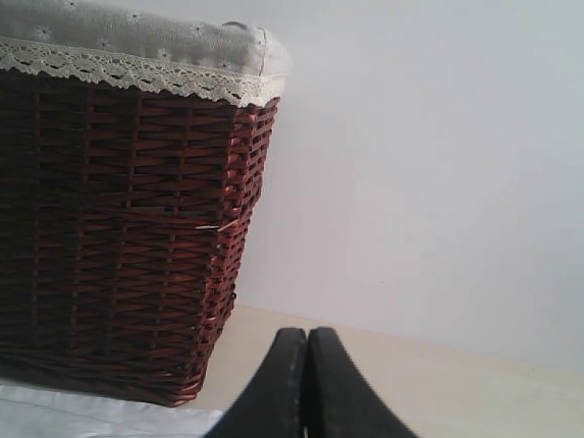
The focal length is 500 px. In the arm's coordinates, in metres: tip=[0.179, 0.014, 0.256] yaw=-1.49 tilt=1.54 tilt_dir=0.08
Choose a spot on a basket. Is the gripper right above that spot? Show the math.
Basket: pixel (120, 193)
Spot straight below the gripper: below the picture
Gap right in the picture ~ -0.143 m
Gap up in the picture ~ 0.319 m
Picture right, in the arm's axes = (cos(yaw), sin(yaw)) = (cos(-1.49), sin(-1.49)) = (0.081, -0.997)
Picture up, in the arm's axes = (-sin(yaw), cos(yaw)) = (0.997, 0.081)
Move = gap right * picture right + gap up * picture up = -0.143 * (0.081, -0.997) + 0.319 * (0.997, 0.081) = (0.306, 0.168) m
Goal = tip + move = (0.179, 0.014) + (0.306, 0.168) = (0.485, 0.182) m
Length of the move = sqrt(0.306**2 + 0.168**2) = 0.349 m
Lined up (within 0.02 m)? 0.349 >= 0.02, so no
